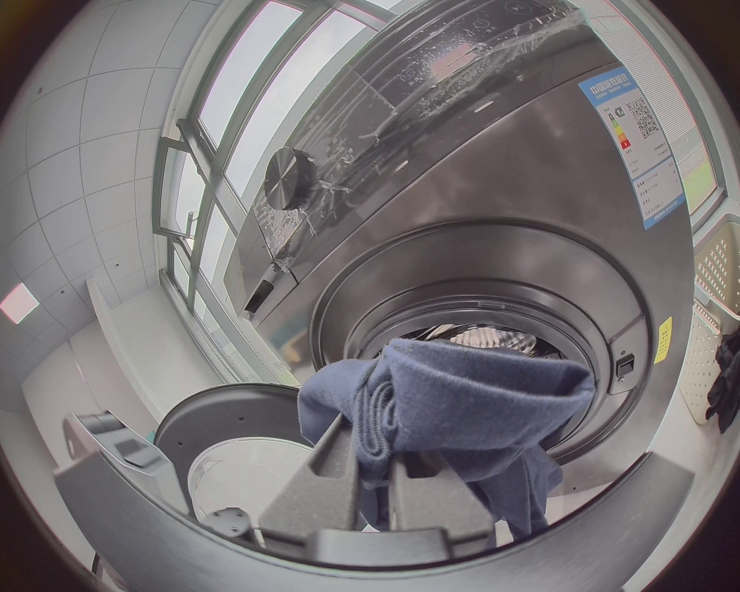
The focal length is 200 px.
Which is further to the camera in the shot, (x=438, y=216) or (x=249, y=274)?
(x=249, y=274)

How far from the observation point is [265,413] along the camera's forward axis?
256mm

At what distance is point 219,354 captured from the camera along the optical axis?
2898mm

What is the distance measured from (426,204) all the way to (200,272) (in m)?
2.98

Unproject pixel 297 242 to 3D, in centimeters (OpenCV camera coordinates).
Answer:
(-7.4, -5.4, 19.4)

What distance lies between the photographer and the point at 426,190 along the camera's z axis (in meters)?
0.13

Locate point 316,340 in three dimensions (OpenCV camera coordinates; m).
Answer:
(-0.076, 0.064, 0.276)

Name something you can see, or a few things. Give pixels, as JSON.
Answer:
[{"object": "dark garment", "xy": [727, 386]}]

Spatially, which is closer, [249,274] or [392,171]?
[392,171]

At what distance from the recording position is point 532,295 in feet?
0.44

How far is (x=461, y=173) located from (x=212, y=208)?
207.9cm

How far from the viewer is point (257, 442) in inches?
9.53

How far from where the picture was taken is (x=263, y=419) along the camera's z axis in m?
0.25

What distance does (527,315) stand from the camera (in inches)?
5.45

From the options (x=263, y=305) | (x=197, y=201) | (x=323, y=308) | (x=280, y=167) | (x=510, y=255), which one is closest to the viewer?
(x=510, y=255)

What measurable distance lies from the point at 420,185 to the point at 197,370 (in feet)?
13.49

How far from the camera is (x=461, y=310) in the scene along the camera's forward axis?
16.2cm

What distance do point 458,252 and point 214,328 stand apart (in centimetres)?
356.3
